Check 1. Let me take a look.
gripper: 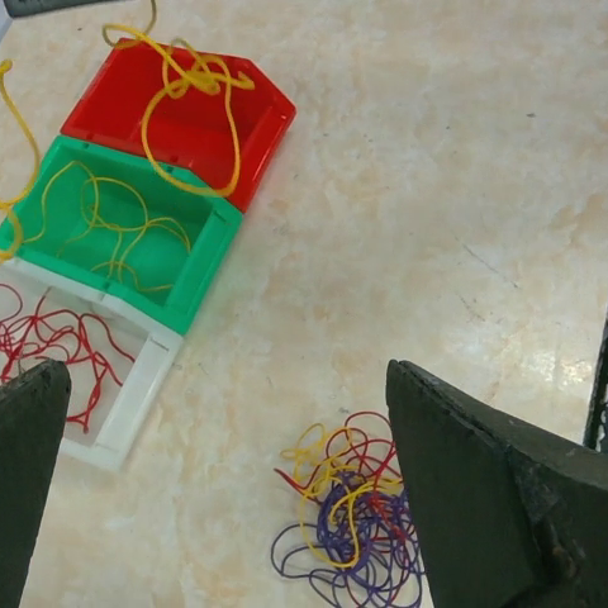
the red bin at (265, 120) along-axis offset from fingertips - 36.7 centimeters.
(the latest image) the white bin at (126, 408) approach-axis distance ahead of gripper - 13.4 centimeters.
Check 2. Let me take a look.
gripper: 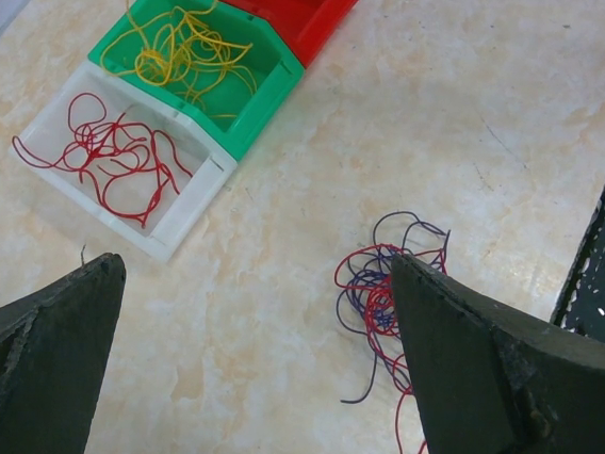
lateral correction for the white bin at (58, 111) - Left.
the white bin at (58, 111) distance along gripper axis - 28.1 centimeters.
